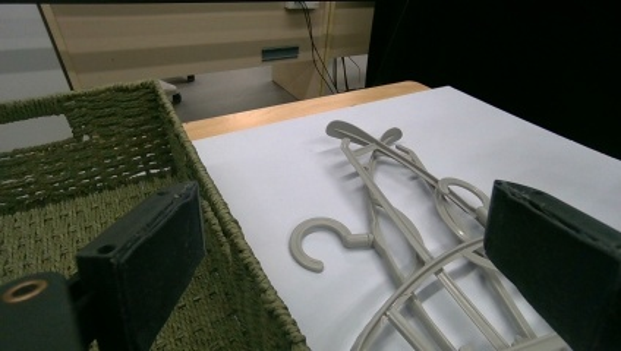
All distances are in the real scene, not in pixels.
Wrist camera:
Measured point to point, the point at (x=195, y=111) and the point at (x=267, y=78) are 66.1 cm apart.
Of the two, the point at (x=508, y=253) and the point at (x=453, y=306), the one nearest the camera is the point at (x=508, y=253).
The point at (x=252, y=76) appears at a camera distance of 222.4 cm.
Ranking the point at (x=520, y=125) and the point at (x=267, y=78) by depth, the farther comes out as the point at (x=267, y=78).
In the depth comparison of the point at (x=40, y=35) and the point at (x=195, y=111), the closer one is the point at (x=40, y=35).
